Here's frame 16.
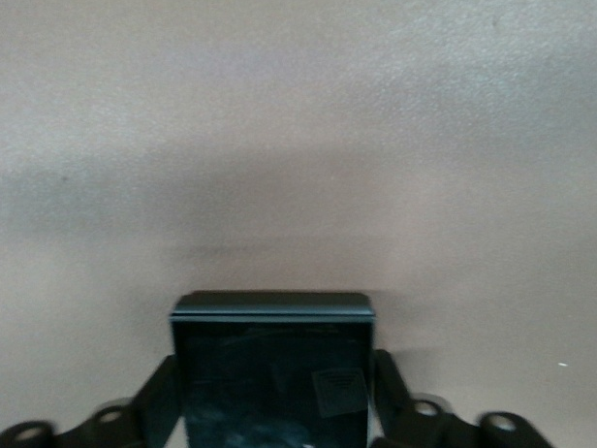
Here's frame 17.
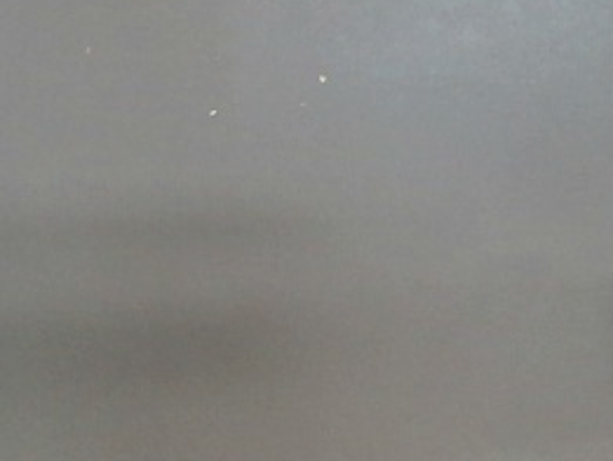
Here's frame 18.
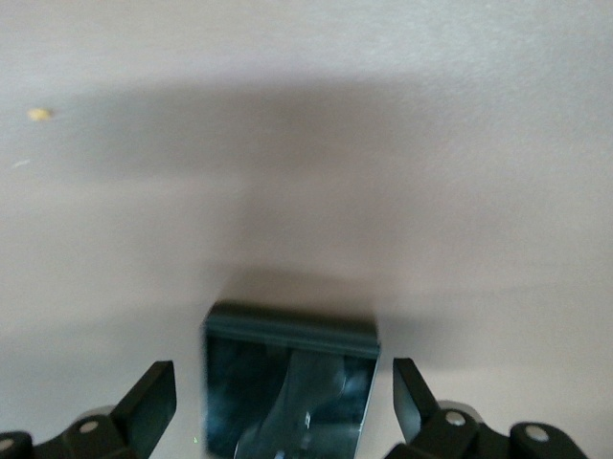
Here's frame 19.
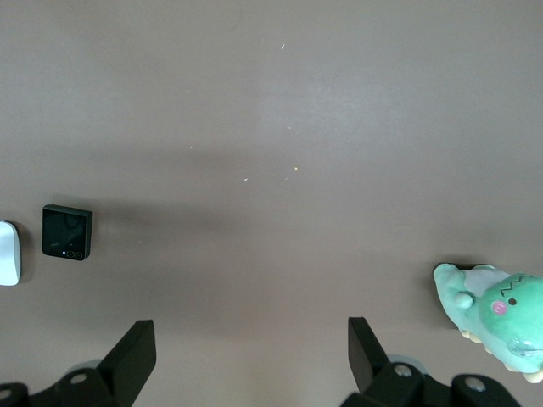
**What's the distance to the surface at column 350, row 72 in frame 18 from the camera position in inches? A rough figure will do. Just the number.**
5

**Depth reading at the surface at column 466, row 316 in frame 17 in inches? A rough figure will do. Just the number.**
26

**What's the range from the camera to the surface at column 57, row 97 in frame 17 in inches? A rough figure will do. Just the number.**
25

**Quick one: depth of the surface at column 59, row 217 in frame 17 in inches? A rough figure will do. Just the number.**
26

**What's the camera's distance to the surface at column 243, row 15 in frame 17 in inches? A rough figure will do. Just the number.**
25

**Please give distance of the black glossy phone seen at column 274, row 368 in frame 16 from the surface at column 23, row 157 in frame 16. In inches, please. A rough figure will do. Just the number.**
5

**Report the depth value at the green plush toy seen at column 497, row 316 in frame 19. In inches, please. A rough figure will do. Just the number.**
16

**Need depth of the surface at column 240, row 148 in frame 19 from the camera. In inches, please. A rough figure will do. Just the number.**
20

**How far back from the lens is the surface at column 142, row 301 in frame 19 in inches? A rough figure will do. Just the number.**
22

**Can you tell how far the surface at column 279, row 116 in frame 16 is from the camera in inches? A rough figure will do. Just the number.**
5

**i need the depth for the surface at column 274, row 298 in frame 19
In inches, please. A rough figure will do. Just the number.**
22

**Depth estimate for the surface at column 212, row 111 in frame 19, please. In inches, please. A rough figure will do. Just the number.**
20

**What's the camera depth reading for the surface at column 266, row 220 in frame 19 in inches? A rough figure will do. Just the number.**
21

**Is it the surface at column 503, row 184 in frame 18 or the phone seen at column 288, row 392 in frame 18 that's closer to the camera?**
surface at column 503, row 184 in frame 18

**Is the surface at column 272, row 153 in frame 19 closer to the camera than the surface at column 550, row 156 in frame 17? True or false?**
True

